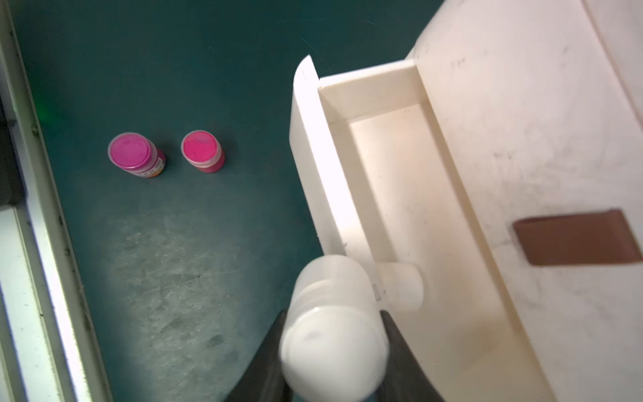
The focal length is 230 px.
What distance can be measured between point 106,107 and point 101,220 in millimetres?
116

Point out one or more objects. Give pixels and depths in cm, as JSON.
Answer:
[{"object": "small white cylindrical paint can", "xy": [332, 334], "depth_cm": 6.6}]

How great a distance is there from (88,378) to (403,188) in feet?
1.073

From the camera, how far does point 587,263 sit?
105mm

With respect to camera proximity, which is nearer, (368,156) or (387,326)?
(387,326)

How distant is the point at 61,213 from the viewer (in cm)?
22.2

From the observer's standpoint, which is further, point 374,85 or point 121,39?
point 121,39

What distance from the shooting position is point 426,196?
20.9 centimetres

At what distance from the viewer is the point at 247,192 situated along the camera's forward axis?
27.0cm

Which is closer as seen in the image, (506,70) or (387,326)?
(387,326)

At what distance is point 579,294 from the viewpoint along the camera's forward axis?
0.114 metres

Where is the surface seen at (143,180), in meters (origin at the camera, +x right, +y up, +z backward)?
(-0.196, 0.018, -0.244)

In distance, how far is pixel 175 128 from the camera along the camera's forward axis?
10.30 inches

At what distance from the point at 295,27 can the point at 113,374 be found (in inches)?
16.97

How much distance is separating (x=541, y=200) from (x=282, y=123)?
0.863ft

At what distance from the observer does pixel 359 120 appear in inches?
7.93

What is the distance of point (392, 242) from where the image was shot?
0.650 ft

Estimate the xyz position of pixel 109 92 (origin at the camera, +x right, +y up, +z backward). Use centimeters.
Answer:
(-24.0, 11.0, -25.1)
